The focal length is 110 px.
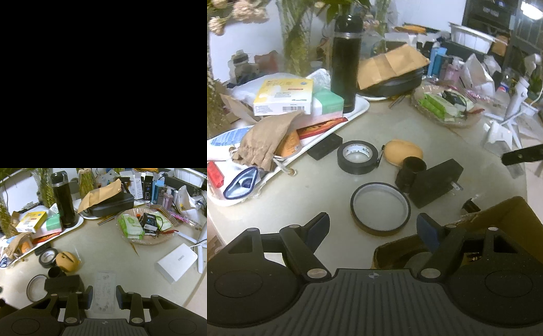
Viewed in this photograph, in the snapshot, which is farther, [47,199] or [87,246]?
[47,199]

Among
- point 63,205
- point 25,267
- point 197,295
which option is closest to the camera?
point 197,295

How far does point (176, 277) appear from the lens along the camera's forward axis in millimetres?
244

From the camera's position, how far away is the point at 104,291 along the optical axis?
0.866ft

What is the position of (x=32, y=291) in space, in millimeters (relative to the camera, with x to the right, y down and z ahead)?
(-212, 113, 270)

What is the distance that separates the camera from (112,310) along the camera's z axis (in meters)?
0.23

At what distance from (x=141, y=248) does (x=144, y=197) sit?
0.41 meters

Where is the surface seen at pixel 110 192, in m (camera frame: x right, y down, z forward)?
(0.025, -0.231, 0.389)

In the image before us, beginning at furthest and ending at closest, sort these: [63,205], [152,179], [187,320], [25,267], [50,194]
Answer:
[152,179] → [50,194] → [63,205] → [25,267] → [187,320]

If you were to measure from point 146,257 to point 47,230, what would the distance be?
373mm

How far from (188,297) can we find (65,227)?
51.4cm

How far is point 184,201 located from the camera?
400 millimetres

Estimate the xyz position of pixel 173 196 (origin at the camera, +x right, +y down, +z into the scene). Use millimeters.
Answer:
(371, -310, 461)

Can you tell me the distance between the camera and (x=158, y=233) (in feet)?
1.23

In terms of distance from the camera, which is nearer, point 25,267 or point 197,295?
point 197,295

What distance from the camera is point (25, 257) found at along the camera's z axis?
1.208 feet

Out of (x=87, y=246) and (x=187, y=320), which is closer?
(x=187, y=320)

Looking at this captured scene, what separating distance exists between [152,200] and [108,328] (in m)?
0.70

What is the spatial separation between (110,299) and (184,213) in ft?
1.66

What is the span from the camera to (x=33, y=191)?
0.74 m

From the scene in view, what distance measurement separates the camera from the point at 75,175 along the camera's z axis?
32.31 inches

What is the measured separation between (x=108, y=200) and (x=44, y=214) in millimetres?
269

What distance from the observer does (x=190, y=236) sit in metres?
0.37
